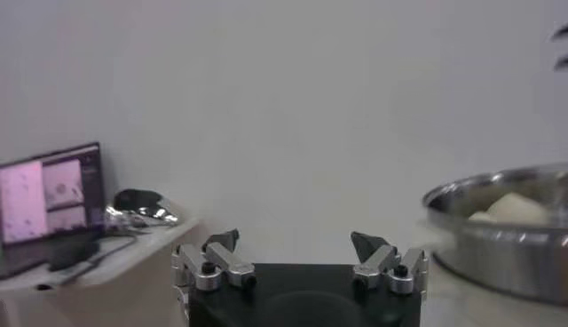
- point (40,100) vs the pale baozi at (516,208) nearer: The pale baozi at (516,208)
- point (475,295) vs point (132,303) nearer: Point (475,295)
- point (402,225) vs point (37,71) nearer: Point (402,225)
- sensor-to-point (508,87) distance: 25.3 inches
